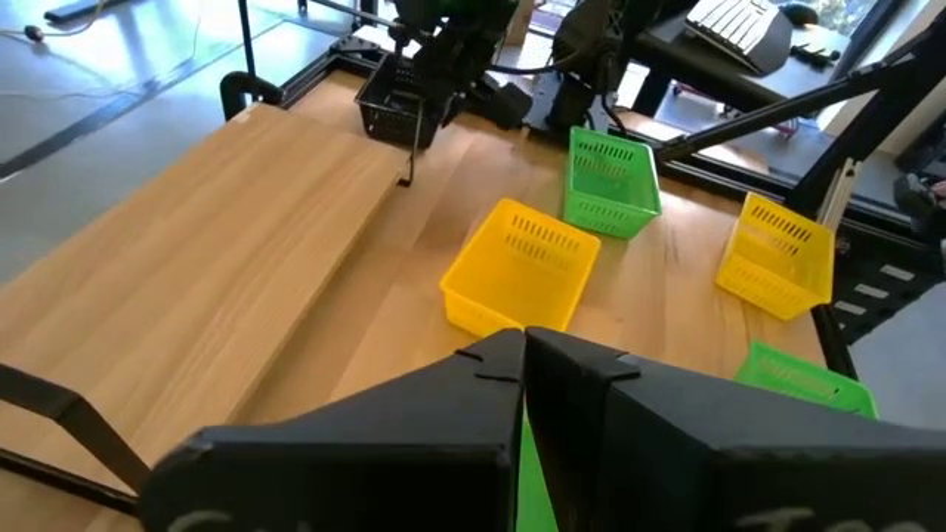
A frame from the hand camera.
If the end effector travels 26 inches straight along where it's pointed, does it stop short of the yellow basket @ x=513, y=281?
nope
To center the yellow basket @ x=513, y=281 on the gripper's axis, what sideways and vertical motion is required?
1.1 inches right, 5.2 inches down
